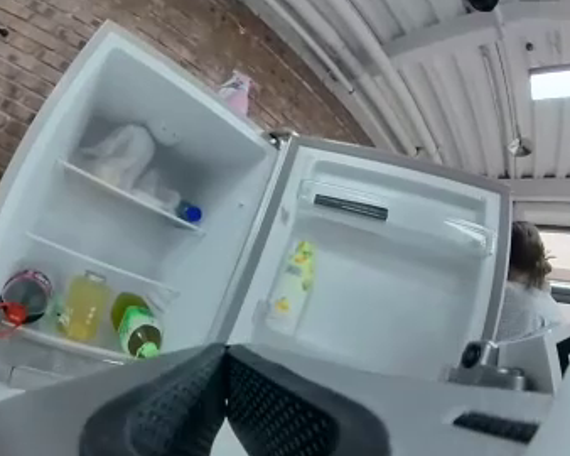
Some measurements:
Give the pixel coordinates of the white fridge.
=> <110, 252>
Please estimate how far pixel <307, 218> lies from pixel <275, 220>. Use meters.
=> approximately 0.066 m
